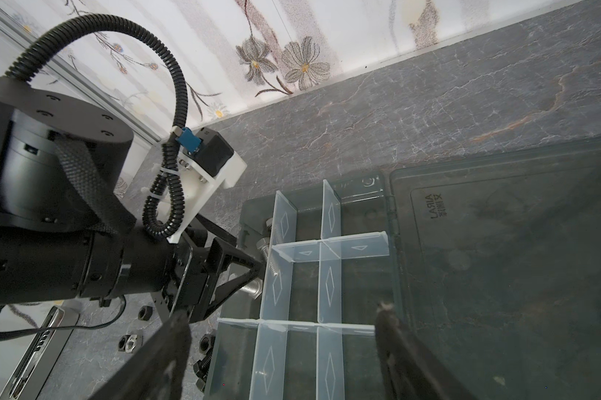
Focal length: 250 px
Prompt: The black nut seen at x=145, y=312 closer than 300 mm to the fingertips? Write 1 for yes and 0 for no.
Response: 0

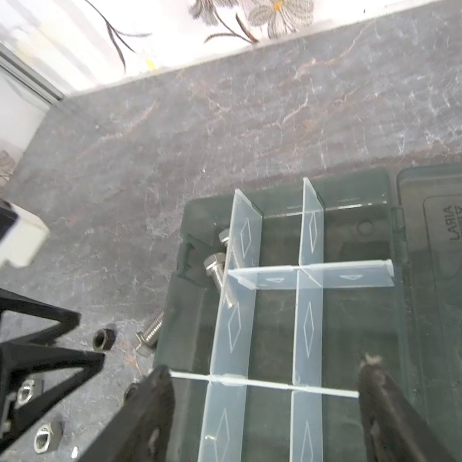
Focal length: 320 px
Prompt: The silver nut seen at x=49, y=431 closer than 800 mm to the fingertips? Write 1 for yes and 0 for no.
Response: 1

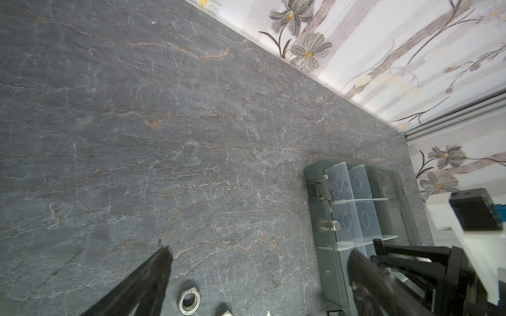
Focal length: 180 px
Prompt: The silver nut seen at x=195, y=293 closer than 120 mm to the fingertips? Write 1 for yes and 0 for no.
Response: 0

